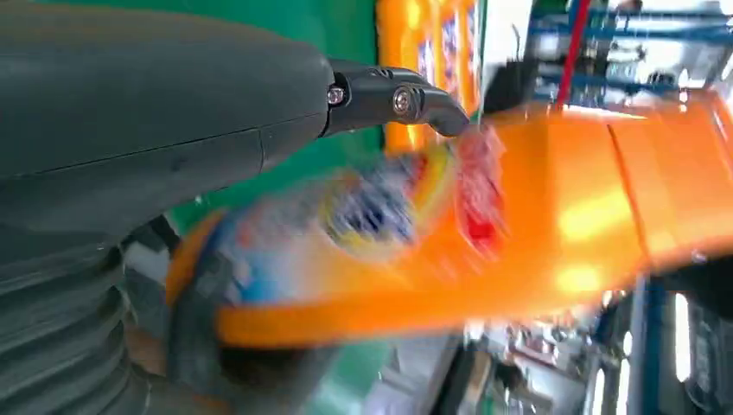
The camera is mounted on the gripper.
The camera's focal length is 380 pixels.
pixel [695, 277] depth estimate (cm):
566
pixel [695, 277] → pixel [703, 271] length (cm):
14
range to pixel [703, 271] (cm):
559
